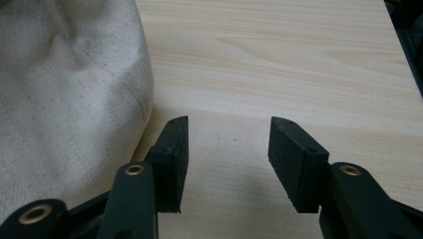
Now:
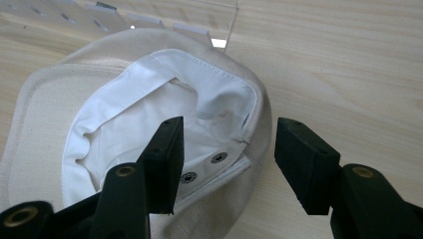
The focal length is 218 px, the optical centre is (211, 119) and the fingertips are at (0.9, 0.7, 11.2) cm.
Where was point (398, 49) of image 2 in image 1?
[296, 15]
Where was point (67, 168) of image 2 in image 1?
out of view
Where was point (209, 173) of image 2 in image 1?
out of view
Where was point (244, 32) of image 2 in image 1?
[142, 12]
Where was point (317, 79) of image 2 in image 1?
[224, 43]
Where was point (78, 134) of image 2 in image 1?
out of view
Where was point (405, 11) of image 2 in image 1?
out of view
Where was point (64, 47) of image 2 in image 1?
out of view
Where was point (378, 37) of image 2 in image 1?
[275, 8]
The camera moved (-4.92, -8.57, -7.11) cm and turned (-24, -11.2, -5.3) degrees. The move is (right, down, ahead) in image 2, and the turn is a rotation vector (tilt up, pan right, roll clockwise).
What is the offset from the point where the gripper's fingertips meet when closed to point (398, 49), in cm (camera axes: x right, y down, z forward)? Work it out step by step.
Match in image 1: (296, 15)
Lens distortion: small
Without the rotation = (296, 15) rotated by (24, 11.2, 5.3) degrees = (422, -149)
Parallax in y = -149 - 49 = -198 px
Pixels from centre = -149 - 119 = -268 px
Depth = (focal length * move down - pixels from centre * move ahead) / parallax = (218 * (-8.57) - (-268) * (-7.11)) / (-198) = (-1868.26 - 1905.48) / (-198) = -3773.74 / (-198) = 19.1 cm
Right of the camera ≈ 16.6 cm
Down from the camera ≈ -6.2 cm
From the fingertips = (right, down, depth) - fingertips = (16.6, -6.2, 19.1) - (0.9, 0.7, 11.2) = (15.7, -6.9, 7.9) cm
Between the fingers? no
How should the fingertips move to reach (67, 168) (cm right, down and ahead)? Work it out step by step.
Match in image 1: out of view, so can't triangulate
Estimated depth ≈ 22.4 cm
Right of the camera ≈ -15.0 cm
Down from the camera ≈ 5.2 cm
From the fingertips = (right, down, depth) - fingertips = (-15.0, 5.2, 22.4) - (0.9, 0.7, 11.2) = (-15.9, 4.5, 11.2) cm
Between the fingers? no
